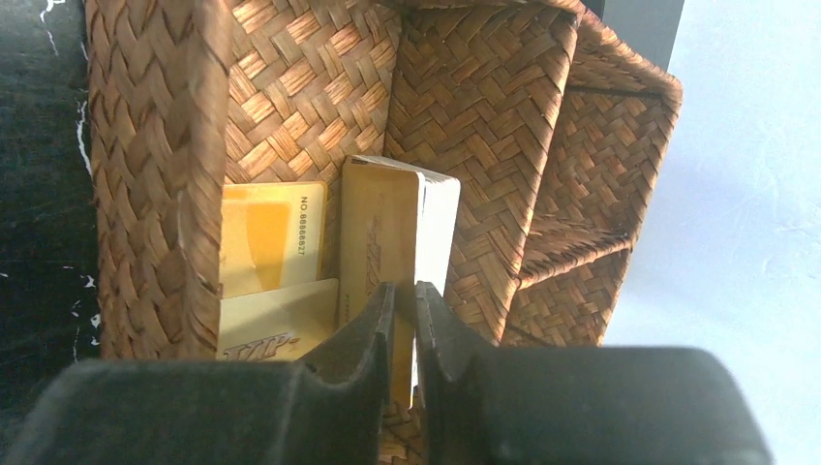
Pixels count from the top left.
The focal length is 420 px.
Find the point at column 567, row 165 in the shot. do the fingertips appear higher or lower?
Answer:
lower
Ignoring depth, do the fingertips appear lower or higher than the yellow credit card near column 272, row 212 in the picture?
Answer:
lower
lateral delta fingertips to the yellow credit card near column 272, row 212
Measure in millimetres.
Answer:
41 millimetres left
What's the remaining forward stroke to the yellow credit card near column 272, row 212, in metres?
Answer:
~0.02 metres
